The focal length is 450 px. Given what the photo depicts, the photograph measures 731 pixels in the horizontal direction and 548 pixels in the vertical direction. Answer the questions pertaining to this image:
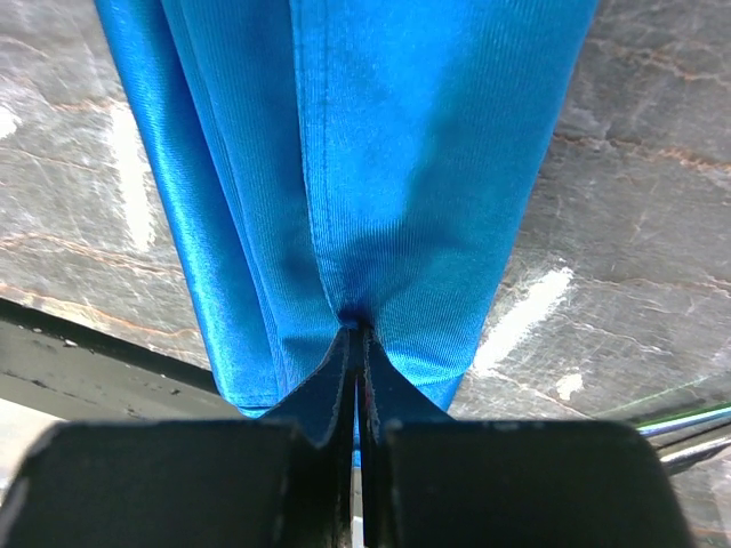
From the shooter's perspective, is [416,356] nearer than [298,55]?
No

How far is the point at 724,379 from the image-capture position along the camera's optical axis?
134 mm

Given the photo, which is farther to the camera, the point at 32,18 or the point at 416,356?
the point at 416,356

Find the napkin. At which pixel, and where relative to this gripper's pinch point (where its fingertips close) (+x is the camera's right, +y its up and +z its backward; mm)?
(388, 150), offset (8, 48, 51)

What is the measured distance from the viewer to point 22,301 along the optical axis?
201mm

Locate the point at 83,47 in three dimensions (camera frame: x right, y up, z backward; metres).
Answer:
(-0.064, 0.052, -0.102)

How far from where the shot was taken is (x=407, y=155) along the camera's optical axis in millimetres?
99

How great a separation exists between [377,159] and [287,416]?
5.8cm

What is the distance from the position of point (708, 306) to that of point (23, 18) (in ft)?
0.59

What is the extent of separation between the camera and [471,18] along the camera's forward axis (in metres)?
0.08

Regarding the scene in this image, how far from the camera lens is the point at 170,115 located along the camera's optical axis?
0.10 metres

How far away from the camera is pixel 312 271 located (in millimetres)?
126

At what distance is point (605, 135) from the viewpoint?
90 millimetres

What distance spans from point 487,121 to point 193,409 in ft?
0.72

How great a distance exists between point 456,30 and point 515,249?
0.188ft

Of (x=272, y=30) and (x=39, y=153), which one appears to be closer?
(x=272, y=30)

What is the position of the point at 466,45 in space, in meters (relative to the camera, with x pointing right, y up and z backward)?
(0.019, 0.042, -0.081)

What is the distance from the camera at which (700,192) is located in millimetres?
94
